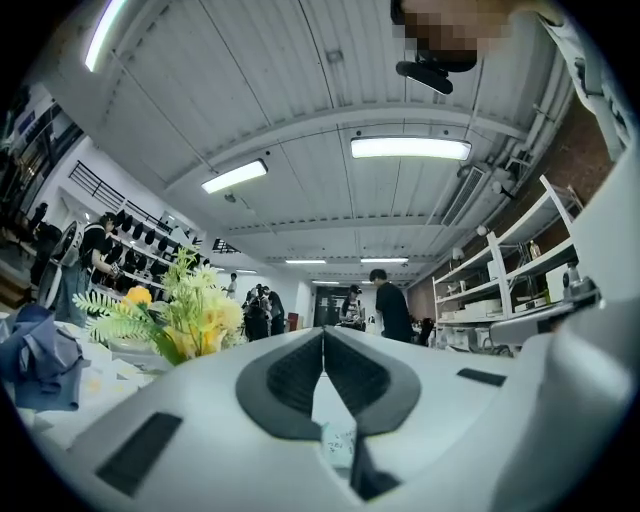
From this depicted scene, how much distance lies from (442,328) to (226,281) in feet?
21.09

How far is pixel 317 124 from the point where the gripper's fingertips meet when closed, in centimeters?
172.1

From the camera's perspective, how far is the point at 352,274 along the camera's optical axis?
524.7 cm

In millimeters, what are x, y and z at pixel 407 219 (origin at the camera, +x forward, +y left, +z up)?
(2568, -1630, 672)

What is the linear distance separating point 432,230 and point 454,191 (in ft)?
3.89

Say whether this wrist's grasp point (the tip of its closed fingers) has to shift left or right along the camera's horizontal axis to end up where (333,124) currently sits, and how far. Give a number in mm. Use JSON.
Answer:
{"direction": "right", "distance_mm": 130}

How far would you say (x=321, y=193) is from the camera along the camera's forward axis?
237.4 cm

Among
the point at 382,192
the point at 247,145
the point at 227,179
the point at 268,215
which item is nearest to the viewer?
the point at 247,145

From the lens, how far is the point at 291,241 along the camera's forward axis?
13.525ft

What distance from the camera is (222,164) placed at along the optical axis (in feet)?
6.08

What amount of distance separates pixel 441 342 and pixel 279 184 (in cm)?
416.8

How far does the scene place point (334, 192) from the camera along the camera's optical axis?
2.32 metres

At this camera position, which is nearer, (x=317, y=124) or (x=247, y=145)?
(x=317, y=124)

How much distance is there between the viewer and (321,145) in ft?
5.22

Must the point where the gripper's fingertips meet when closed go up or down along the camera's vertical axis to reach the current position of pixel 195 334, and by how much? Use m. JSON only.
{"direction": "down", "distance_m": 0.041}

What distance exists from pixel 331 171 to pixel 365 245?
237.5cm

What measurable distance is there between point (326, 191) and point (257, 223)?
1.94 m

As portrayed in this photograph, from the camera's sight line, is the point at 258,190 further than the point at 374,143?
Yes

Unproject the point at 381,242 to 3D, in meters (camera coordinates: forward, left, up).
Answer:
(3.636, -1.532, 0.320)

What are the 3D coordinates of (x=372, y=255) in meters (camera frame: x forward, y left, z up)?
(4.411, -1.565, -0.009)

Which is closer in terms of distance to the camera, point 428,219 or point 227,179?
point 227,179

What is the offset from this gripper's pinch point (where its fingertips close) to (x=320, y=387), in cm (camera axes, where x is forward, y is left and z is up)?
(37.8, 0.8, -47.5)

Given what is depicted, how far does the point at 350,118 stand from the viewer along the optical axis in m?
1.11

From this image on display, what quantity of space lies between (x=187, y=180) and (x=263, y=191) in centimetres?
153.1

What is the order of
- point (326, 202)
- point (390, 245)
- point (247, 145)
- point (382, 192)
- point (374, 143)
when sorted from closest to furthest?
point (374, 143) → point (247, 145) → point (382, 192) → point (326, 202) → point (390, 245)

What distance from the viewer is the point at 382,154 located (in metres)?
1.25

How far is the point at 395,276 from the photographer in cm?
497.6
